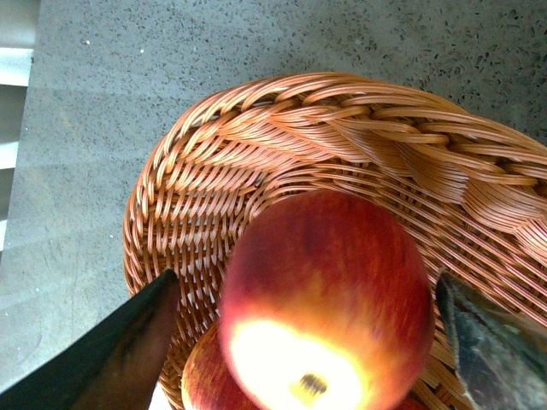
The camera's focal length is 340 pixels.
Query: The apple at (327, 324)'s position minus the fingertip position, in camera axes x forward, y right, z down, units of m: what is it?
Result: [-0.017, 0.005, 0.007]
